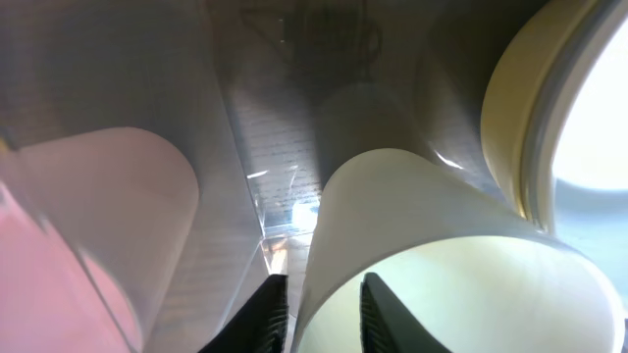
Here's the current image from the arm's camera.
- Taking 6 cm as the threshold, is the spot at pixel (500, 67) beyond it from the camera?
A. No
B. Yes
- B.
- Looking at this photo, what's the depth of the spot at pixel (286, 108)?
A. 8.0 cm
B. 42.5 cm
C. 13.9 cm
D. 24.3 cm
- C.
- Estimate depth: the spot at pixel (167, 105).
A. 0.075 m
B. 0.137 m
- B.
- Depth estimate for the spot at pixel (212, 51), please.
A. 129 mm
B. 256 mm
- A.
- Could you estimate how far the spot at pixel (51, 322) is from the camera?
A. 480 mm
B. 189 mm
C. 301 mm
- B.
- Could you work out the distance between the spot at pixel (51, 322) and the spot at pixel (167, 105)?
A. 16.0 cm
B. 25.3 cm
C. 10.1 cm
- A.
